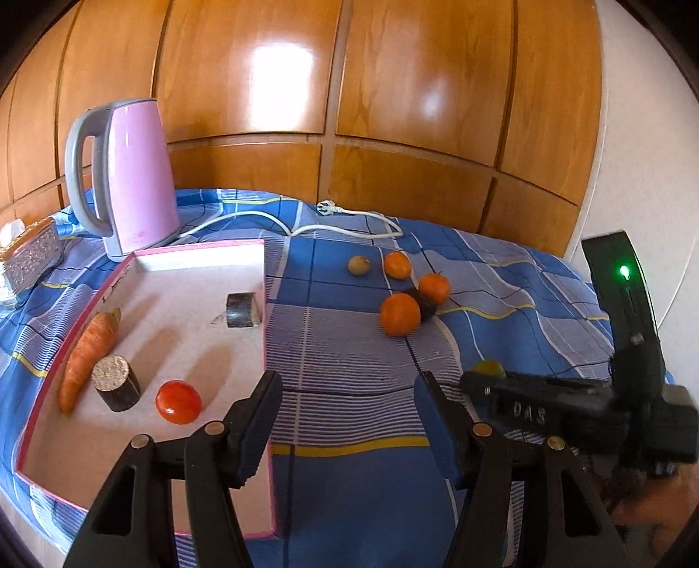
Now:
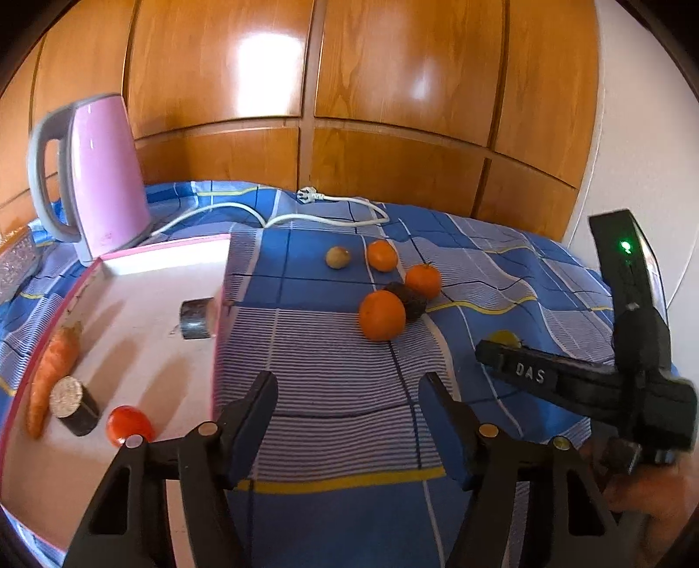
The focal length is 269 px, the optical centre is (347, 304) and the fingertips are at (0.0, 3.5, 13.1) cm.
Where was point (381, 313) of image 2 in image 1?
[399, 313]
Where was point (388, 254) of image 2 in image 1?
[402, 264]
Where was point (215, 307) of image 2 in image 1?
[257, 301]
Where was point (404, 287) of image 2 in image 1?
[417, 293]
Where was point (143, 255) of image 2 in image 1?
[177, 253]
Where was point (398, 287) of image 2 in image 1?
[412, 292]
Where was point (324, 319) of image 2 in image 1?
[350, 317]
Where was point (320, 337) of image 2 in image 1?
[346, 332]
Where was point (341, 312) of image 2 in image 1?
[364, 312]
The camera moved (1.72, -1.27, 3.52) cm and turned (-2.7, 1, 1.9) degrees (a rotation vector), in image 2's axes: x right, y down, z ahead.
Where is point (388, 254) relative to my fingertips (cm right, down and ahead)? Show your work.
Same point in image 1: (402, 264)
Lens distortion: small
Without the rotation = (402, 264) rotated by (2.7, -1, -1.9) degrees = (396, 249)
Parallax in x = 396 - 388 = 8 px, too small to triangulate
Estimated depth ≈ 29.5 cm
Right of the camera ≈ 4.6 cm
Down from the camera ≈ -5.6 cm
Offset = (right, down, depth) - fingertips = (4.6, -5.6, 29.5) - (0.0, 3.5, 13.1) = (4.6, -9.1, 16.4) cm
Between the fingers? no
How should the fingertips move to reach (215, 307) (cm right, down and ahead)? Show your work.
Same point in image 1: (257, 301)
Lens distortion: too large to triangulate
Estimated depth ≈ 17.4 cm
Right of the camera ≈ -9.3 cm
Down from the camera ≈ 0.2 cm
Offset = (right, down, depth) - fingertips = (-9.3, 0.2, 17.4) - (0.0, 3.5, 13.1) = (-9.3, -3.3, 4.3) cm
Between the fingers? no
